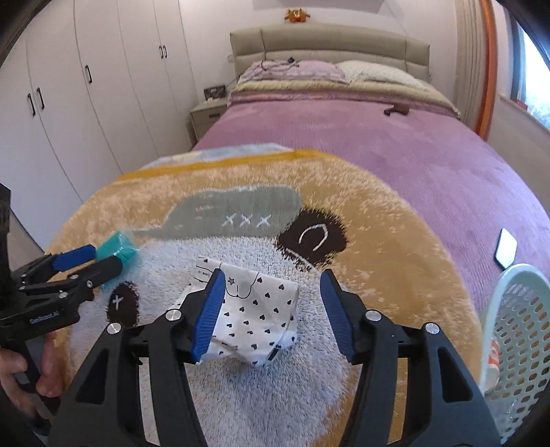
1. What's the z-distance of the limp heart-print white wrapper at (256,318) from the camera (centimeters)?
12.4 cm
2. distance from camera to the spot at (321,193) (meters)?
0.198 m
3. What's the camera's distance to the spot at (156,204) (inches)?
8.9 in
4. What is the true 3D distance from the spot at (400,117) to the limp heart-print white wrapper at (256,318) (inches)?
49.4 in
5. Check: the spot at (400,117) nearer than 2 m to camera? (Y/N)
Y
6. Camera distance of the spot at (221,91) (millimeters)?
1833 mm
